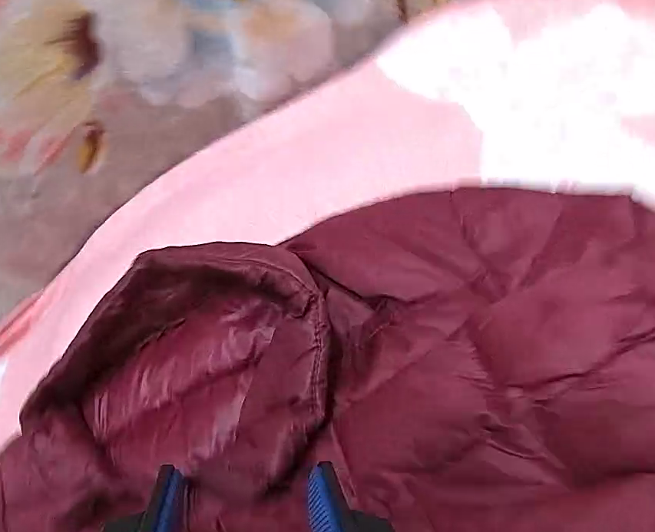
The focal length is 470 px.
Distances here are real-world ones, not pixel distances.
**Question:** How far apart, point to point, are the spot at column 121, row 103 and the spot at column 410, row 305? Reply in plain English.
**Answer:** It's about 302 mm.

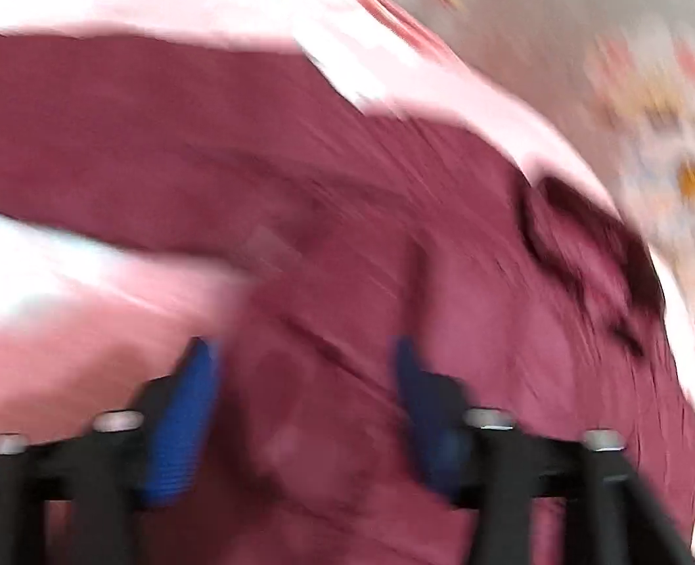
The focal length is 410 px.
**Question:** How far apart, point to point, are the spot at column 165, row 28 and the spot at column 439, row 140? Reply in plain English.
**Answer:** It's about 249 mm.

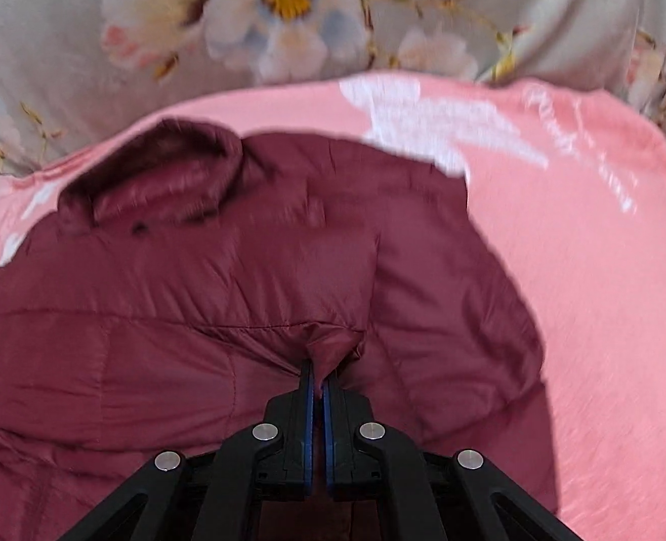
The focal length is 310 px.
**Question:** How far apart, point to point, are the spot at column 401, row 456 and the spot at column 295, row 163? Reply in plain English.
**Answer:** It's about 204 mm.

